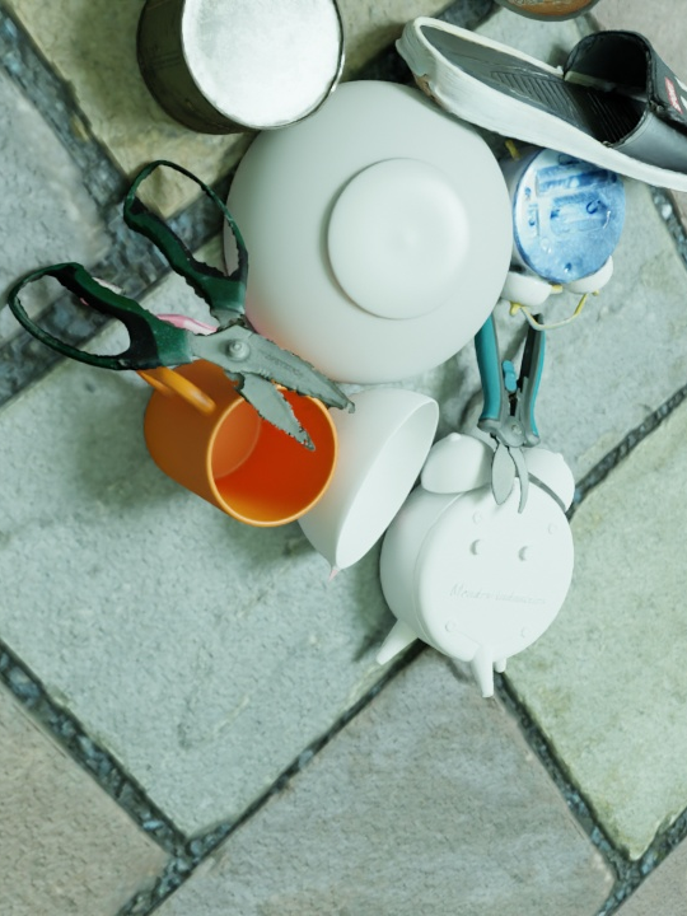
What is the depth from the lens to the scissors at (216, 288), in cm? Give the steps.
Edge pixels: (137, 174), (349, 411)
Physical span across the view ≈ 16.4 cm
Apparent span = √((349 − 137)² + (411 − 174)²) = 318 px
Focal length ≈ 1170 px
Depth = focal length × physical span / apparent span = 1170 × 16.4 / 318 = 60.3 cm
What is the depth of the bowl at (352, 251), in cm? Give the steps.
Edge pixels: (369, 81), (369, 385)
Physical span across the view ≈ 17.4 cm
Apparent span = 385 − 81 = 304 px
Depth = focal length × physical span / apparent span = 1170 × 17.4 / 304 = 67.0 cm
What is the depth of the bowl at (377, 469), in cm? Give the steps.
Edge pixels: (390, 387), (331, 575)
Physical span across the view ≈ 11.8 cm
Apparent span = √((390 − 331)² + (575 − 387)²) = 197 px
Depth = focal length × physical span / apparent span = 1170 × 11.8 / 197 = 70.1 cm
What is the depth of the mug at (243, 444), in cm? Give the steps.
Edge pixels: (143, 414), (331, 478)
Physical span across the view ≈ 10.9 cm
Apparent span = √((331 − 143)² + (478 − 414)²) = 199 px
Depth = focal length × physical span / apparent span = 1170 × 10.9 / 199 = 64.1 cm
